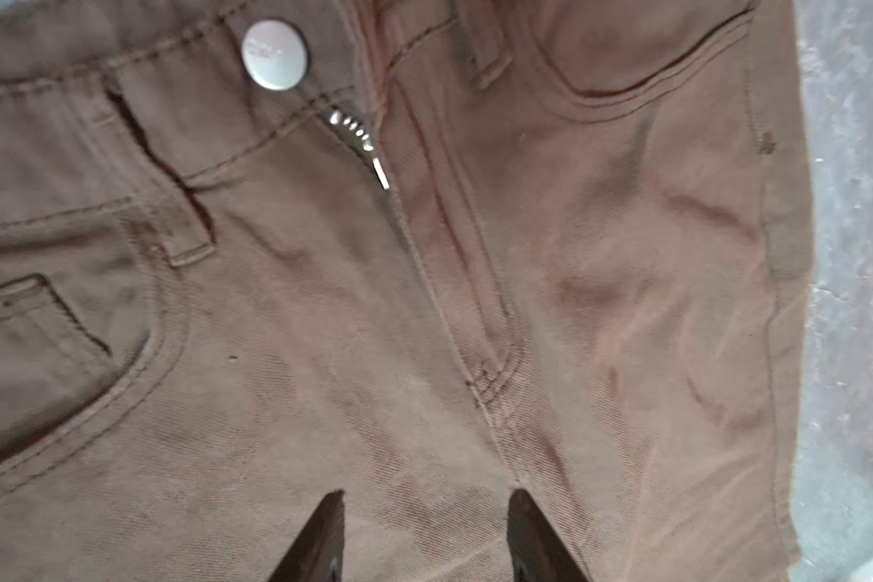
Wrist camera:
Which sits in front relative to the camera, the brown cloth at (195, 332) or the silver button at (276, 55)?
the silver button
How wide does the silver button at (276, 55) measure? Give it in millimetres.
18 mm
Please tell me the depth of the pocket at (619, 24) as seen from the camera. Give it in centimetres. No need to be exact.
15 cm
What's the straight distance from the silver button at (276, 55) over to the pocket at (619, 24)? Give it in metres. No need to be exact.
0.13 m
